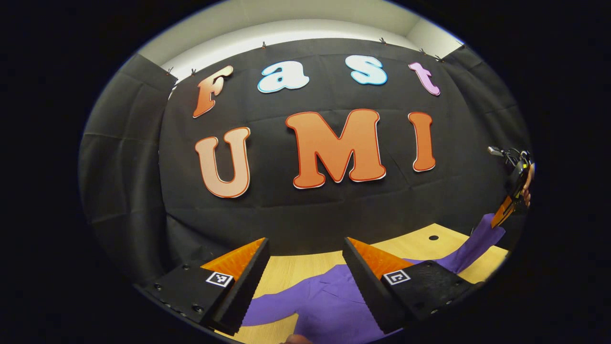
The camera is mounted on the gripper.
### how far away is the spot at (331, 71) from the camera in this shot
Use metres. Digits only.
0.598

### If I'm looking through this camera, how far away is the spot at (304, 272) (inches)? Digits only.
21.3

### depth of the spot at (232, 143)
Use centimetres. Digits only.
64.5

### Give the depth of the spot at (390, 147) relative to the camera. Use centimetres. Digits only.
58.5

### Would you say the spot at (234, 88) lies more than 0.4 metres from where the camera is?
Yes

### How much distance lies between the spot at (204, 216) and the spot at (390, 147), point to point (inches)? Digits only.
41.8

